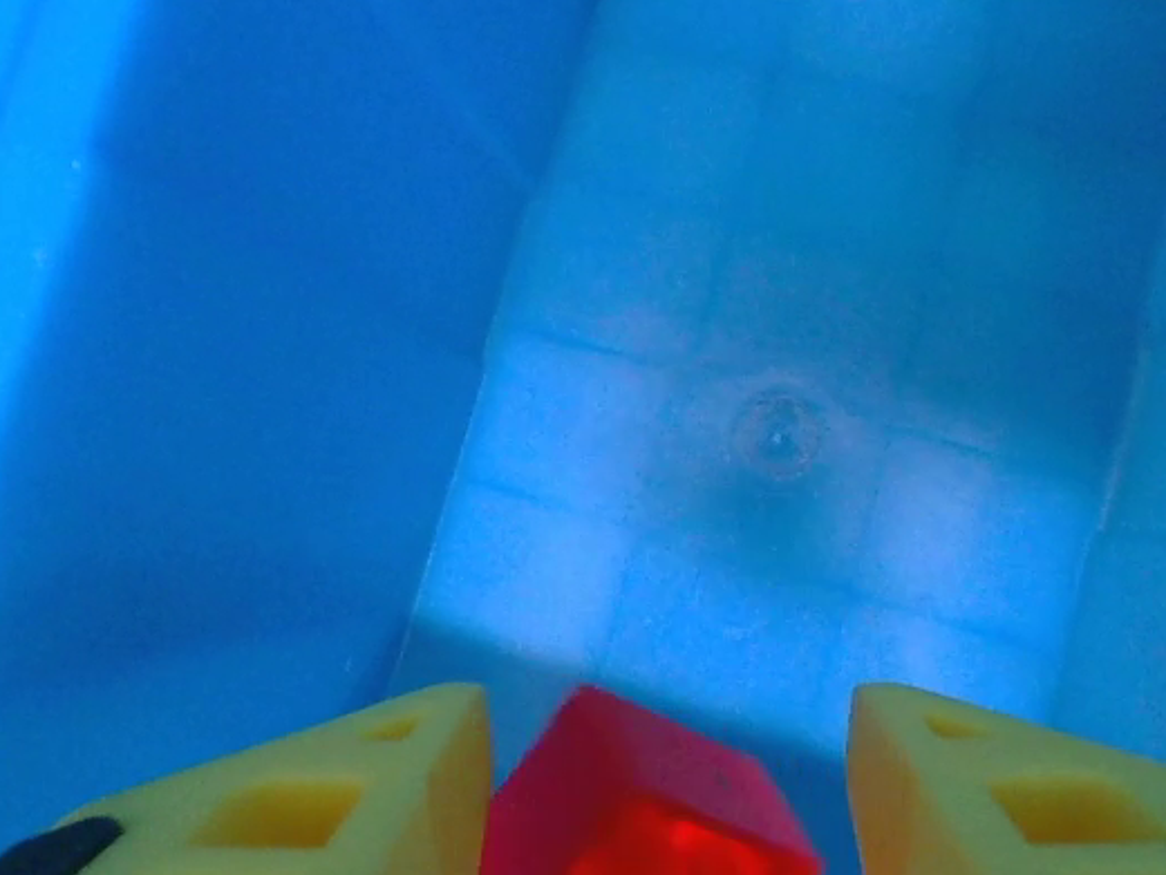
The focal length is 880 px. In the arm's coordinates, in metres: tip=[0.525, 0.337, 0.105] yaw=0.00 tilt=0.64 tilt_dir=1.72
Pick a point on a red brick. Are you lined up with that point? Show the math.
Red brick: pixel (641, 829)
Going straight down, the gripper lands at: (712, 647)
Offset right in the picture: about -0.004 m
Offset up in the picture: about -0.013 m
Picture right, in the arm's axes = (cos(yaw), sin(yaw)) = (cos(0.00), sin(0.00)) = (1.000, 0.000)
Picture up, in the arm's axes = (-sin(yaw), cos(yaw)) = (0.000, 1.000)
Move = offset right * picture right + offset up * picture up = -0.004 * (1.000, 0.000) + (-0.013) * (0.000, 1.000) = (-0.004, -0.013) m
New position = tip + move = (0.525, 0.337) + (-0.004, -0.013) = (0.521, 0.324) m
Length of the move = sqrt((-0.004)^2 + (-0.013)^2) = 0.014 m
Lined up (within 0.02 m)? 0.014 < 0.02, so yes
